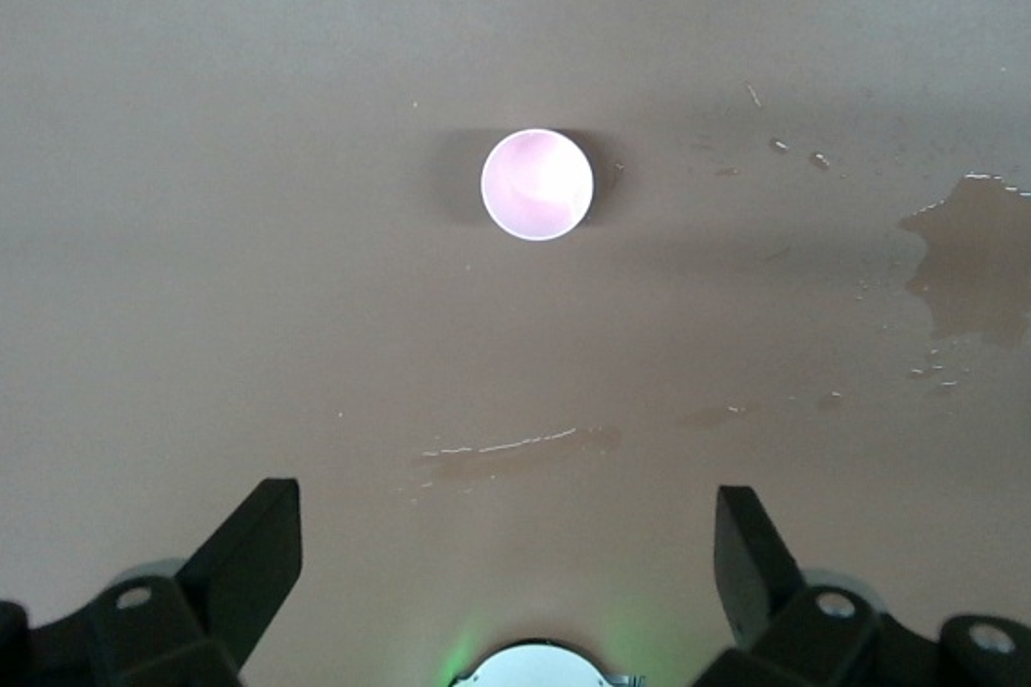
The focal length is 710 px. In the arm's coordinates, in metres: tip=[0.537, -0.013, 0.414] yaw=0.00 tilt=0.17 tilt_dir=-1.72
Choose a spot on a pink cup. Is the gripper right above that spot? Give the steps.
Pink cup: pixel (538, 175)
Where the gripper would land: (552, 209)
Gap right in the picture ≈ -0.012 m
Gap up in the picture ≈ 0.022 m
Picture right, in the arm's axes = (cos(yaw), sin(yaw)) = (cos(0.00), sin(0.00)) = (1.000, 0.000)
Picture up, in the arm's axes = (-sin(yaw), cos(yaw)) = (0.000, 1.000)
Move = gap right * picture right + gap up * picture up = -0.012 * (1.000, 0.000) + 0.022 * (0.000, 1.000) = (-0.012, 0.022) m
Target = tip + move = (0.537, -0.013) + (-0.012, 0.022) = (0.525, 0.009) m
Distance to move = sqrt((-0.012)^2 + 0.022^2) = 0.025 m
Lined up (within 0.02 m)? 0.025 >= 0.02, so no
